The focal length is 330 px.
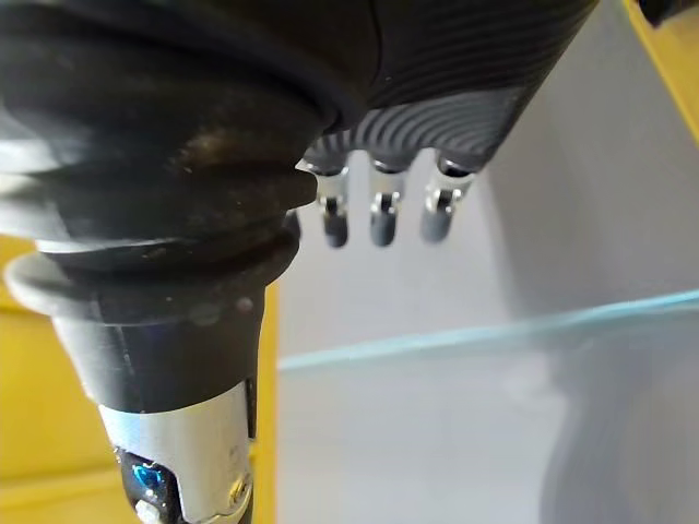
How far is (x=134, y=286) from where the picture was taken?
5.2 centimetres

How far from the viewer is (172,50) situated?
0.134ft

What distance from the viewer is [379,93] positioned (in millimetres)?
90

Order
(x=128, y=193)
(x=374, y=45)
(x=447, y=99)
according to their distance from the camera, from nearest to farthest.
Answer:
1. (x=128, y=193)
2. (x=374, y=45)
3. (x=447, y=99)

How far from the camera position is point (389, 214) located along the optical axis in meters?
0.199

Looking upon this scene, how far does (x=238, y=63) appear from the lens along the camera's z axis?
4.7cm

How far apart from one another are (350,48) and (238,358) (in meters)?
0.072

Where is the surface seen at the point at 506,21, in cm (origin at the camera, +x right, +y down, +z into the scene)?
(3.9, -6.0, 7.7)

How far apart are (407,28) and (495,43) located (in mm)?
26

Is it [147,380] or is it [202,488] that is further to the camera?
[202,488]

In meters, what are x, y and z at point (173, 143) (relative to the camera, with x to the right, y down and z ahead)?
(-0.023, -0.018, 0.045)

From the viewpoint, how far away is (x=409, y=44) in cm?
7.7

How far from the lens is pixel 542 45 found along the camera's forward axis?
0.083 metres

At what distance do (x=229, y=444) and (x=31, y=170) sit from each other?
7.3 centimetres

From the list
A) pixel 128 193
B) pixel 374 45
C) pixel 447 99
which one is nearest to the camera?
pixel 128 193

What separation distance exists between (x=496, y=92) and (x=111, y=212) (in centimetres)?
10.5

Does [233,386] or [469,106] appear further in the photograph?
[469,106]

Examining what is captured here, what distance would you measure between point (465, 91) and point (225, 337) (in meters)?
0.097

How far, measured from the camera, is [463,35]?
0.258 feet

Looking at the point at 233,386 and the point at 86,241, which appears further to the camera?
the point at 233,386

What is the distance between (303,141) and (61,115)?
4.7 centimetres

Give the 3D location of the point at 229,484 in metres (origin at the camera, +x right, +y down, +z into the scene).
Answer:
(-0.030, 0.056, 0.088)

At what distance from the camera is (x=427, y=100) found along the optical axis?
101 millimetres
